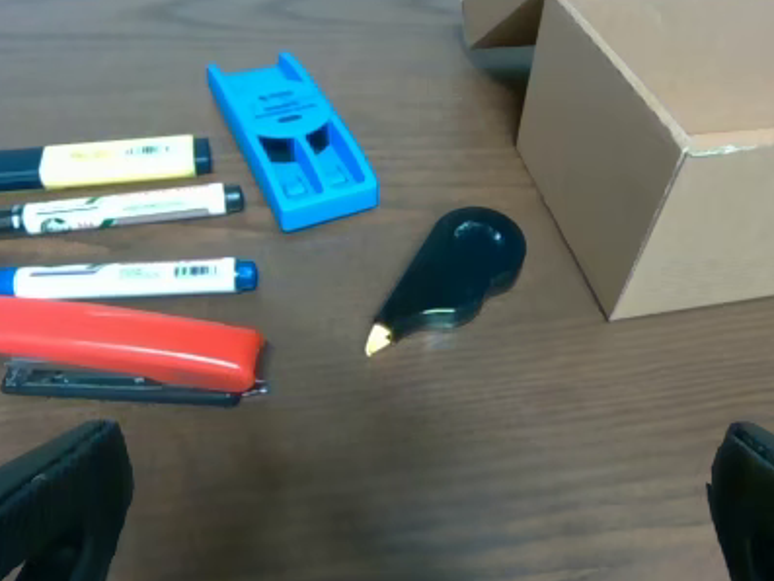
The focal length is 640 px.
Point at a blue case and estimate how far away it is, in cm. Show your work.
Location: (297, 143)
Edges: (247, 158), (336, 113)
Span in the image = √((336 - 247)² + (158 - 113)²) = 100 px
Physical span ≈ 5.5 cm
Distance from the camera = focal length · physical span / span in the image = 640 · 5.5 / 100 = 35.2 cm
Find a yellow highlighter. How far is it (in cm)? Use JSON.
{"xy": [53, 166], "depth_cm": 31.9}
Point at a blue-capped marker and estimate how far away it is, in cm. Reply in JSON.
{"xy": [227, 273], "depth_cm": 28.0}
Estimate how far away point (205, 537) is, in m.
0.213
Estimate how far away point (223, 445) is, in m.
0.237
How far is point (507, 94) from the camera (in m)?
0.424
